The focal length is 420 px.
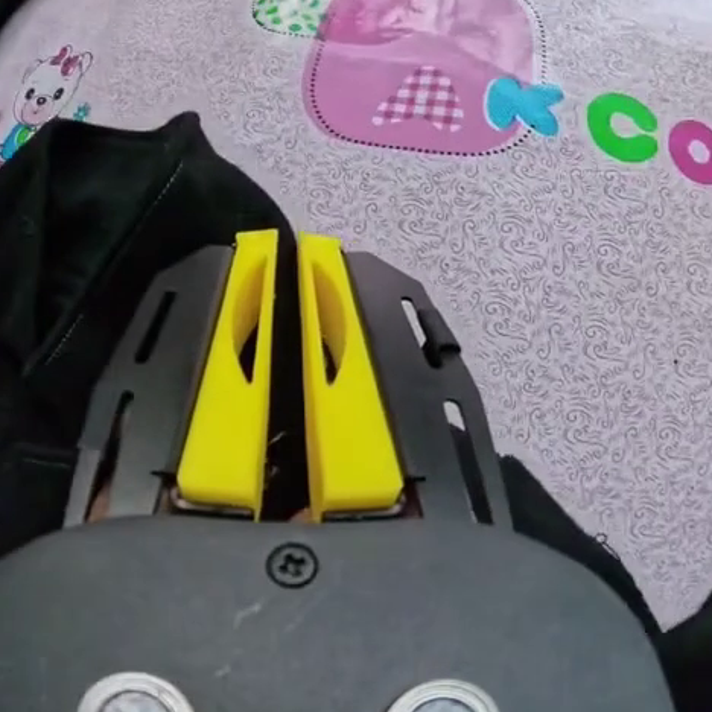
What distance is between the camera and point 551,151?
0.629 ft

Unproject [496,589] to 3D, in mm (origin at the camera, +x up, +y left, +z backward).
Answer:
(-33, -20, -55)

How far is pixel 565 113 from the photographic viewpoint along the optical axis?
18.9 centimetres

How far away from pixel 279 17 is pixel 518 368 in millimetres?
262

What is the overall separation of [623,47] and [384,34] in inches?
5.83

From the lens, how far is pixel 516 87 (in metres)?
0.194

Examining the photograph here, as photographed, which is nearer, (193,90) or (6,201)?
(6,201)

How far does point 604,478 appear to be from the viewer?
19.0 centimetres

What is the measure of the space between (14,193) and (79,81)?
156 millimetres

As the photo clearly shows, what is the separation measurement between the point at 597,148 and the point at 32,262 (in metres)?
0.317

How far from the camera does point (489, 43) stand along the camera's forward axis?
0.195 metres

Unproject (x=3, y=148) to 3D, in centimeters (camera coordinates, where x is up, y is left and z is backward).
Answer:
(17.6, 33.2, -27.5)

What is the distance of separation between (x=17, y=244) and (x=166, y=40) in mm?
193

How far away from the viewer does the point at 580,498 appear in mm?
192

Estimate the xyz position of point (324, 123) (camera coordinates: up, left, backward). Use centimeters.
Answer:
(12.9, 1.5, -21.4)

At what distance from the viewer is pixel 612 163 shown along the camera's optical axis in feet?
0.611

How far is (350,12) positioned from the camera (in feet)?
0.687

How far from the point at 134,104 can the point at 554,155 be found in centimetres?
28.3

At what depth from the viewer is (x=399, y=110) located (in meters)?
0.206
